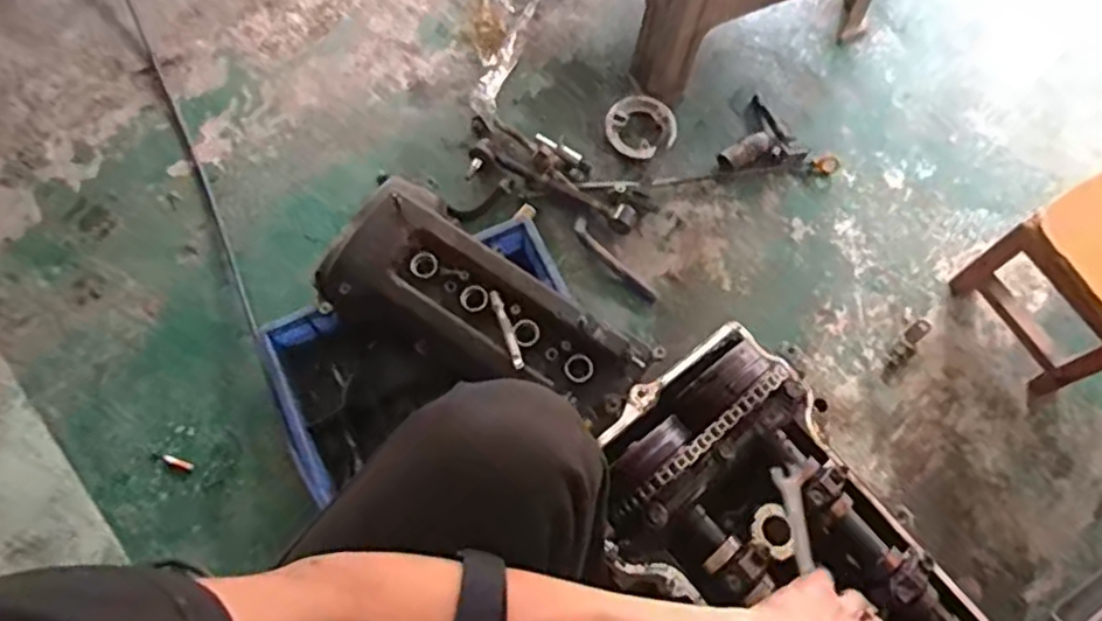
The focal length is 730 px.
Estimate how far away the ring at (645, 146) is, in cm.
128.8
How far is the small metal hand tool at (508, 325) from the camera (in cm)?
99.6
